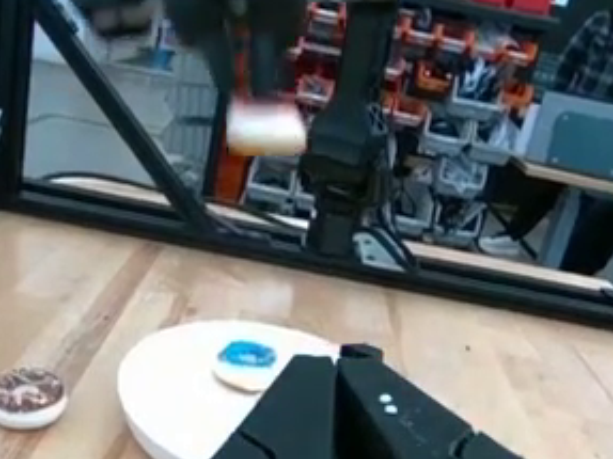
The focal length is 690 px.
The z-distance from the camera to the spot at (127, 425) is 408 millimeters.
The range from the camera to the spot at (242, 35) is 375 millimeters.
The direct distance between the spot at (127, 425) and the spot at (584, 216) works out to 2118 millimeters.
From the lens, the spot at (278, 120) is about 385 millimeters away.
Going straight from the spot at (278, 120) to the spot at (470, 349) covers 332 millimeters.
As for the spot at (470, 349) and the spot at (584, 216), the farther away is the spot at (584, 216).
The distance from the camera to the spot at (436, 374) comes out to 562 millimeters.
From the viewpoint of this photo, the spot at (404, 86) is 2098 millimeters away.
